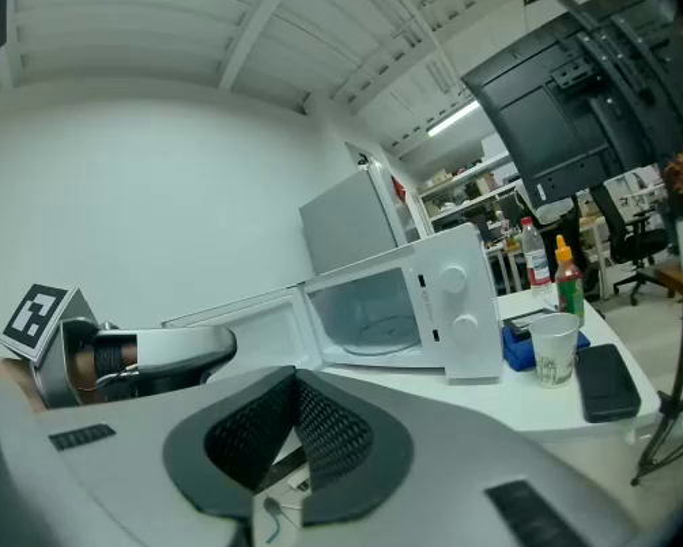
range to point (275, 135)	1.53 metres
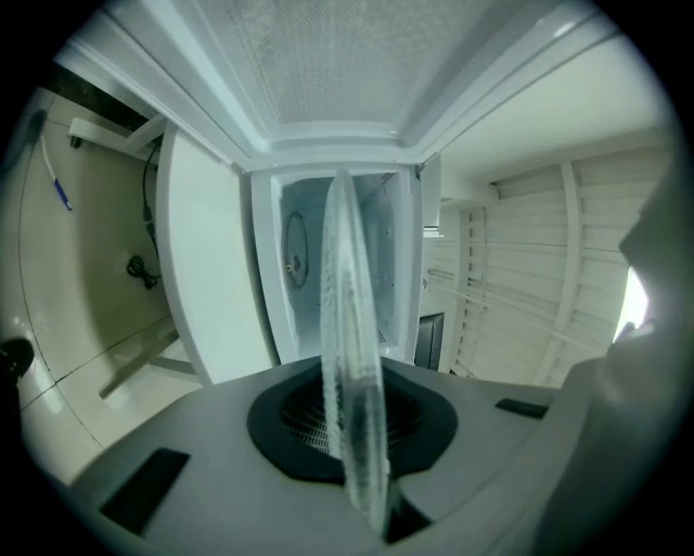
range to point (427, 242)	3.35 metres
